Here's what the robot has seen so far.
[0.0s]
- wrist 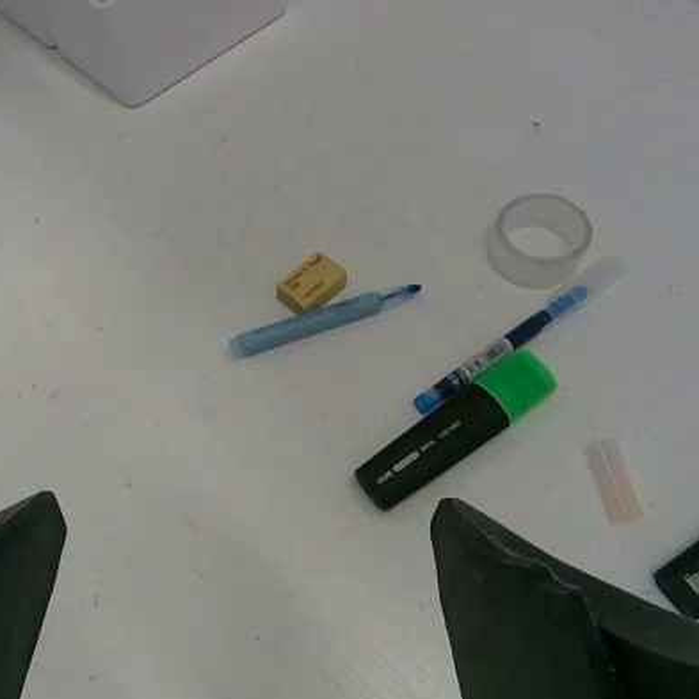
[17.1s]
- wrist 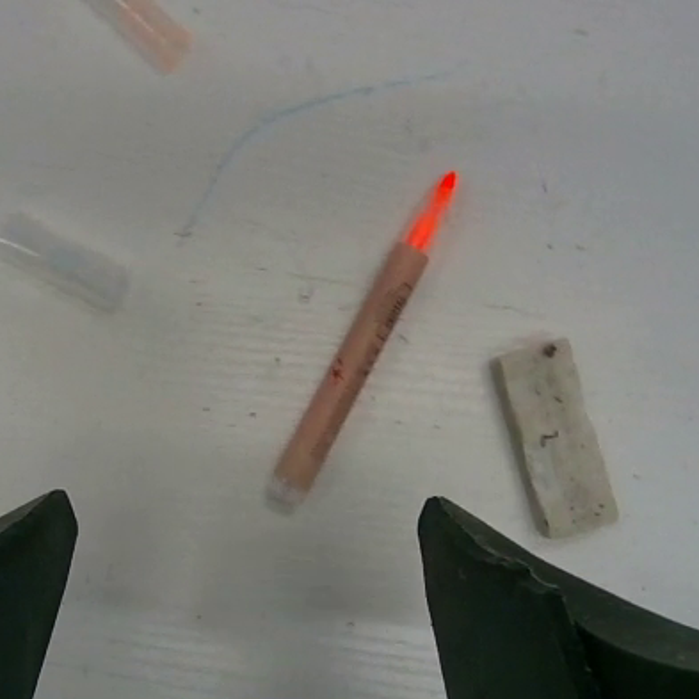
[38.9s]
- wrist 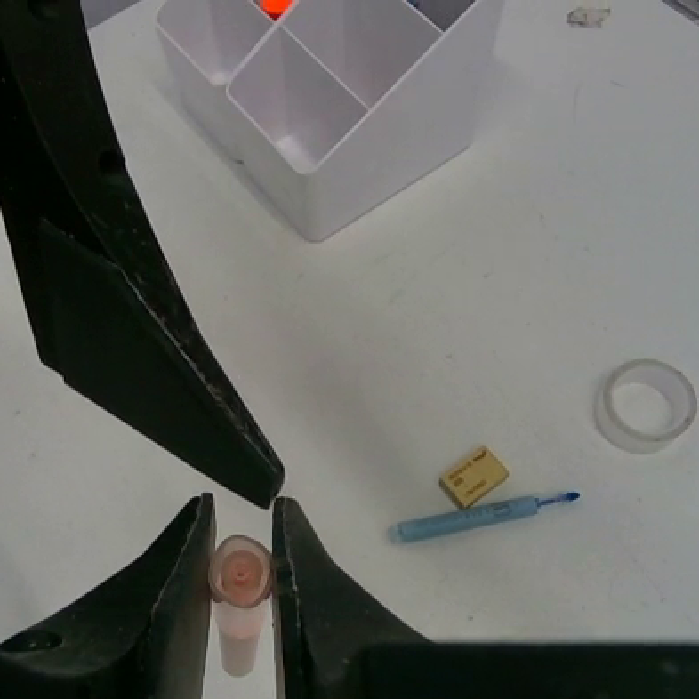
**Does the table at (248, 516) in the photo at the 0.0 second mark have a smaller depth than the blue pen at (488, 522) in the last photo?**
Yep

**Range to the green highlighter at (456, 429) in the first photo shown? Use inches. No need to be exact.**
13

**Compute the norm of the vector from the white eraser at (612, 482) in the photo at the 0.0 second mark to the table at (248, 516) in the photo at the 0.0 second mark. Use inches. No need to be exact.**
7

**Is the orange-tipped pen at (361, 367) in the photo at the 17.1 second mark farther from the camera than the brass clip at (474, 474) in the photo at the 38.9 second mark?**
Nope

